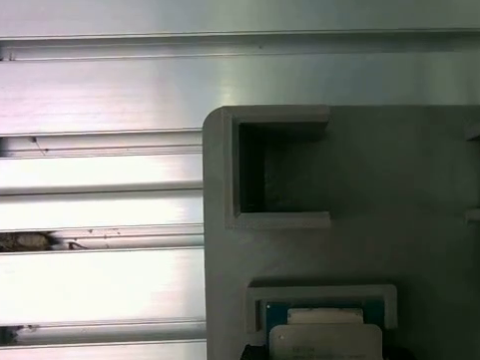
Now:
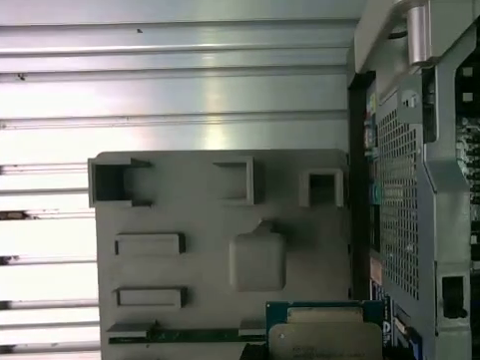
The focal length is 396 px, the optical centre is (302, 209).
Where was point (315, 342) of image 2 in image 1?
moved
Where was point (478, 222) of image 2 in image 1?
out of view
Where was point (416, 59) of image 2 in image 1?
out of view
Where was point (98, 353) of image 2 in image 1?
out of view
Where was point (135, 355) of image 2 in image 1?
out of view
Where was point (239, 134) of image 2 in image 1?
out of view
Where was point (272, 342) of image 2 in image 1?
on the gripper
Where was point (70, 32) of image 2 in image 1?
out of view
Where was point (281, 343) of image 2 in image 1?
on the gripper
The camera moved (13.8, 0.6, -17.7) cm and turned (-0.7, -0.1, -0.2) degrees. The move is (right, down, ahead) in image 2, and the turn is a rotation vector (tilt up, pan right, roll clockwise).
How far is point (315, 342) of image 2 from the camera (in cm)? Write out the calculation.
Same point in image 1: it moved, so can't triangulate
Depth ≈ 14.3 cm
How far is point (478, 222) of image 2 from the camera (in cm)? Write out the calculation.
Same point in image 1: out of view, so can't triangulate
Depth ≈ 33.7 cm
